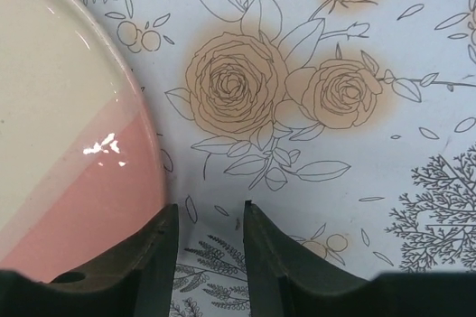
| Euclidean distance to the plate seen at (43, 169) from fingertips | 3 in |
